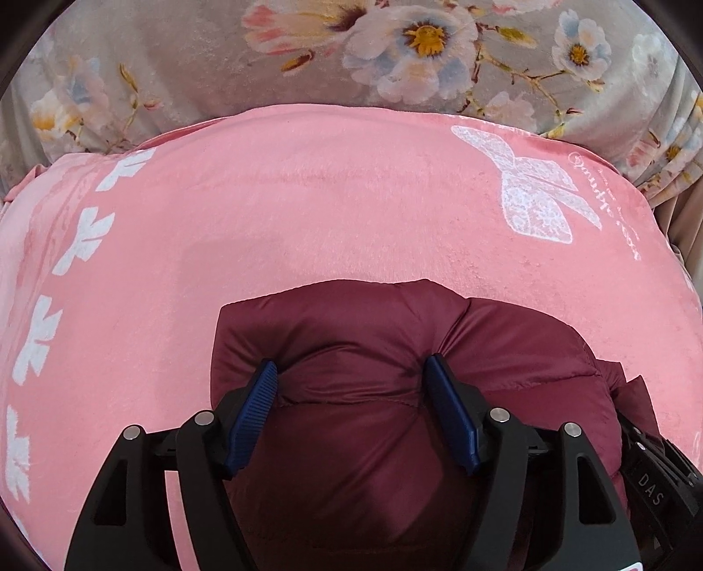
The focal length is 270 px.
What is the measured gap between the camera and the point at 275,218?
0.233 metres

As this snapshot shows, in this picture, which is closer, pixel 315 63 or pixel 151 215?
pixel 151 215

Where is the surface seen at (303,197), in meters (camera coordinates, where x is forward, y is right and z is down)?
(0.247, -0.048, -0.095)

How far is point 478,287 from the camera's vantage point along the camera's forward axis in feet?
0.635

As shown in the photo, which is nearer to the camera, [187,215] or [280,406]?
[280,406]

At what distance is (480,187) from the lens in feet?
0.871

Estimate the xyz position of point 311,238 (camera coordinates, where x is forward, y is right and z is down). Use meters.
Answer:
(0.221, -0.035, -0.048)

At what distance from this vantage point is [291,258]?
0.691 feet

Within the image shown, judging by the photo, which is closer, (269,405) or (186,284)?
(269,405)

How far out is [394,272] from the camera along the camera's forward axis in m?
0.200

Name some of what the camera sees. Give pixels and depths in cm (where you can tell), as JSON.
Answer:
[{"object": "maroon puffer jacket", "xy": [396, 395], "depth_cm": 10.4}, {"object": "pink blanket", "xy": [308, 211], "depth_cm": 23.7}, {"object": "grey floral sheet", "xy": [220, 57]}, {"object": "white bow", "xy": [536, 198], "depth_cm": 27.2}]

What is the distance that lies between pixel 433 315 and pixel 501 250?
150 mm

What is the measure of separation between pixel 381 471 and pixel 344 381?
38 millimetres

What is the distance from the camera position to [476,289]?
0.193 meters

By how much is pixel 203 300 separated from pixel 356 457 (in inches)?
6.44

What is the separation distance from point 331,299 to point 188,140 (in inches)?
15.59

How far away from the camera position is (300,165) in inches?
10.58

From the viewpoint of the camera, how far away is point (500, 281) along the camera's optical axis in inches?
7.78
